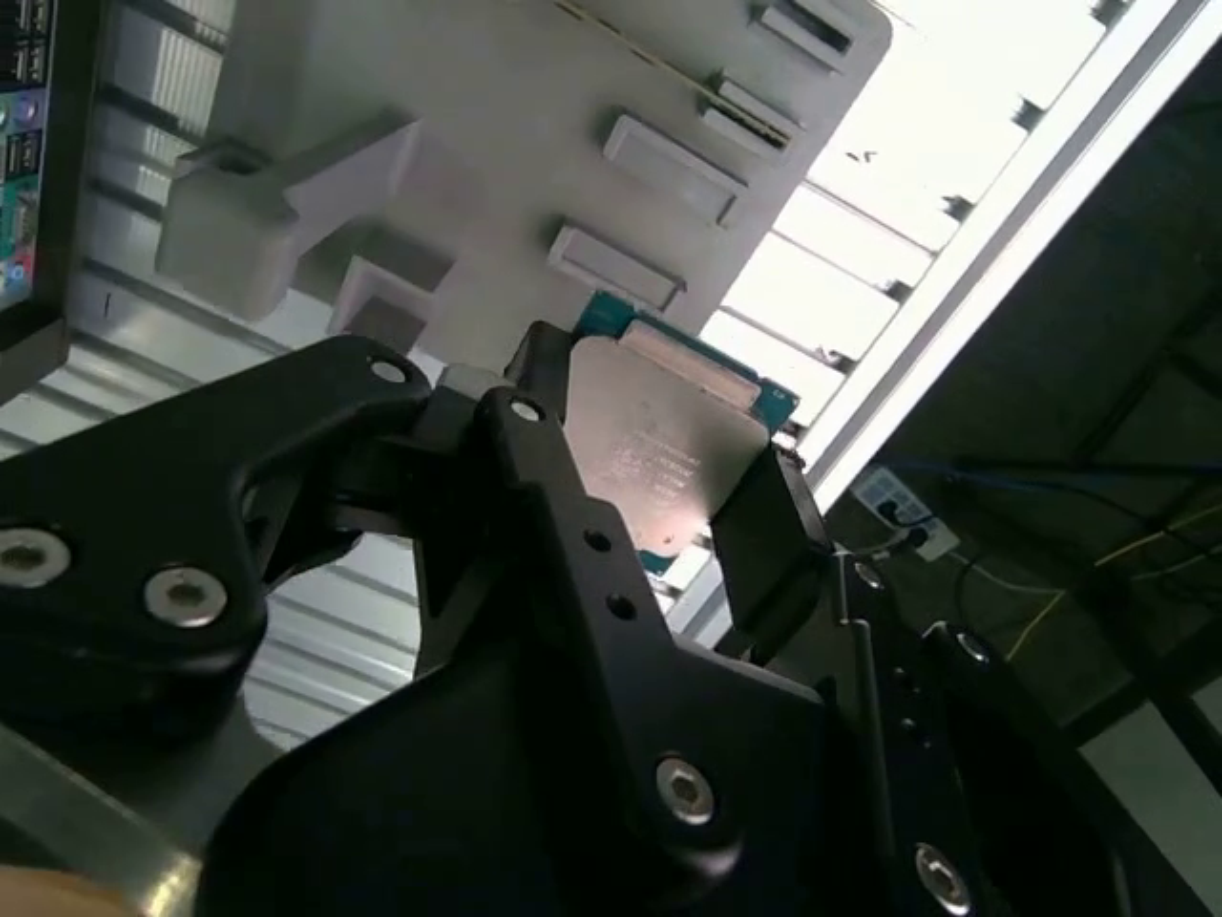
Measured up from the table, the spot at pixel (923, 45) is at 0.0 cm.
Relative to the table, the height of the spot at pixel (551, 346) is 19.5 cm.
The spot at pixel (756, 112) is 2.8 cm above the table.
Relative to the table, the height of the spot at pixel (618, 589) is 25.8 cm.
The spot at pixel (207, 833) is 28.8 cm above the table.
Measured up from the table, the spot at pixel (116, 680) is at 28.2 cm.
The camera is 31.8 cm above the table.
